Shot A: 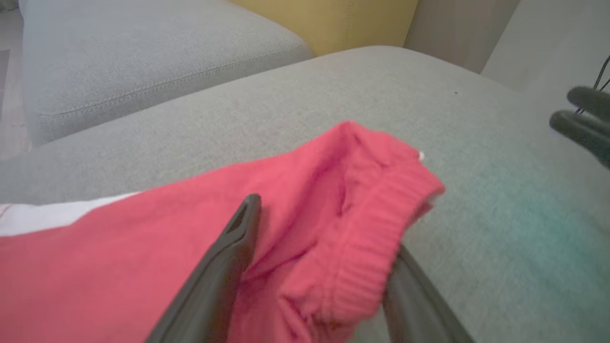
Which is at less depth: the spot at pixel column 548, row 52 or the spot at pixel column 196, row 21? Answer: Comparing how far the spot at pixel column 548, row 52 and the spot at pixel column 196, row 21 are from the camera, the nearer is the spot at pixel column 196, row 21.
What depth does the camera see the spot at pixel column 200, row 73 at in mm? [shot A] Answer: Along the camera's viewing axis, the spot at pixel column 200, row 73 is 409 millimeters out.
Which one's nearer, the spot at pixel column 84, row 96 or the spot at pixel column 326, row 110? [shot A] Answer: Between the spot at pixel column 84, row 96 and the spot at pixel column 326, row 110, the one that comes first in depth is the spot at pixel column 326, row 110.
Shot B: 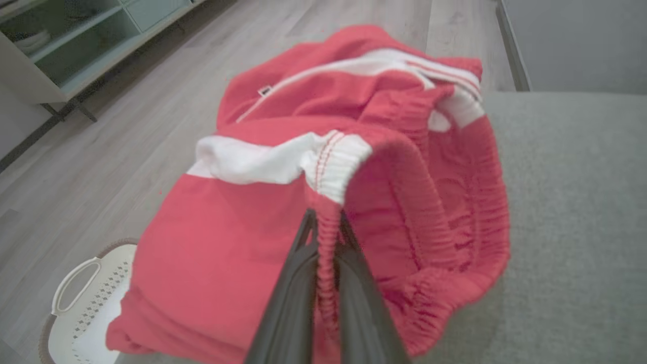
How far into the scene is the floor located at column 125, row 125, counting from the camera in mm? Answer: The image puts the floor located at column 125, row 125 at a depth of 1226 millimeters.
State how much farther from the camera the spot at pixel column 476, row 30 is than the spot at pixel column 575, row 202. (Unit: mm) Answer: The distance from the camera to the spot at pixel column 476, row 30 minus the distance to the spot at pixel column 575, row 202 comes out to 922 millimeters.
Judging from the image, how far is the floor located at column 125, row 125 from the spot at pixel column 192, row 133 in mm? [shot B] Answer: The Euclidean distance from the floor located at column 125, row 125 to the spot at pixel column 192, row 133 measures 492 millimeters.
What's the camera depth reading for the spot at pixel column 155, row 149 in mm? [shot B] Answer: The spot at pixel column 155, row 149 lies at roughly 1024 millimeters from the camera.
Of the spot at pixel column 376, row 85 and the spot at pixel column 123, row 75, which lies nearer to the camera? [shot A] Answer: Checking the spot at pixel column 376, row 85 against the spot at pixel column 123, row 75, the one with less depth is the spot at pixel column 376, row 85.
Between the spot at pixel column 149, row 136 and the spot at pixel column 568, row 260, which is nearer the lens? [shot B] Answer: Between the spot at pixel column 149, row 136 and the spot at pixel column 568, row 260, the nearer to the camera turns out to be the spot at pixel column 568, row 260.
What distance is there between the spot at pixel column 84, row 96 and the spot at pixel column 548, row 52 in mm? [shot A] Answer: The 3D distance between the spot at pixel column 84, row 96 and the spot at pixel column 548, row 52 comes to 1148 millimeters.
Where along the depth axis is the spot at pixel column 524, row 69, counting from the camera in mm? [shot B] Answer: The spot at pixel column 524, row 69 is at a depth of 640 millimeters.
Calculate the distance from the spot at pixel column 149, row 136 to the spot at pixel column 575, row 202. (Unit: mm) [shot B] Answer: In the real scene, the spot at pixel column 149, row 136 and the spot at pixel column 575, row 202 are separated by 1358 millimeters, point to point.
